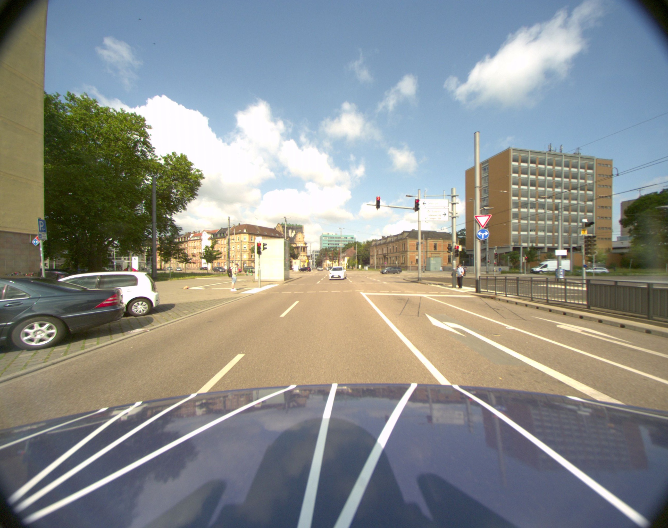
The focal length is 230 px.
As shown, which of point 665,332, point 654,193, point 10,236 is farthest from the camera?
point 654,193

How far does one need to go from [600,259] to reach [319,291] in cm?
7242

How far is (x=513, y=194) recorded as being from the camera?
2796 inches

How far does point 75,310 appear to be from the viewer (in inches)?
186

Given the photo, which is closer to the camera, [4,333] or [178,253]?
[4,333]

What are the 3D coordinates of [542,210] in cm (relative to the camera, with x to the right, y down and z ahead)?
(6476, -1740, 7324)

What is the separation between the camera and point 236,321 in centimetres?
720

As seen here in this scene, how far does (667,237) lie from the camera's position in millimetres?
51735

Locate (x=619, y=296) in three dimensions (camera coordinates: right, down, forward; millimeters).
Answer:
(7949, 844, 6550)

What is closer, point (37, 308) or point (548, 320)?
point (37, 308)

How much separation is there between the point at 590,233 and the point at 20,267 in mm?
120809

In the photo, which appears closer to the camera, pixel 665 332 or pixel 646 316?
pixel 665 332

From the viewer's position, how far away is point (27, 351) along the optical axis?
4.31 metres

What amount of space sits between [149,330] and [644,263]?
101 m

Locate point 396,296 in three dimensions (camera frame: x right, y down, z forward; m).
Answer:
(3.22, 1.56, 12.36)

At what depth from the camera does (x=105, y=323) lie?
16.6 feet

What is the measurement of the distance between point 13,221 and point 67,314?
13635mm

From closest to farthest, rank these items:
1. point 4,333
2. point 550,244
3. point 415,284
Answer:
point 4,333 → point 415,284 → point 550,244

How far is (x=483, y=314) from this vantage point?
8199 mm

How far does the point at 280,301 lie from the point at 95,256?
97.9ft

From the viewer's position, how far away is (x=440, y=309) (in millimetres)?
8842

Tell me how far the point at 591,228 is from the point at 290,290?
108 meters

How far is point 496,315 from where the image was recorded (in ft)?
26.6
